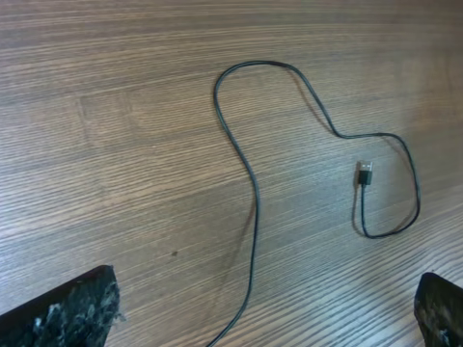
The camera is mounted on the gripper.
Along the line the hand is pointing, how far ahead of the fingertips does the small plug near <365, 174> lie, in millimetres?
The approach-axis offset between the TCP and the small plug near <365, 174> is 264 mm.
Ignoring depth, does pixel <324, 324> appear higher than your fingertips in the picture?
No.
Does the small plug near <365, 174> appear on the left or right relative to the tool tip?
The side of the gripper that the small plug near <365, 174> is on is the right.
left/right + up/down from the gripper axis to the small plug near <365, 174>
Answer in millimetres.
In the gripper's frame, pointing the fingers straight at the small plug near <365, 174> calls for a shift of 113 mm to the right and 93 mm down.
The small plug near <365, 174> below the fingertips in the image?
No.
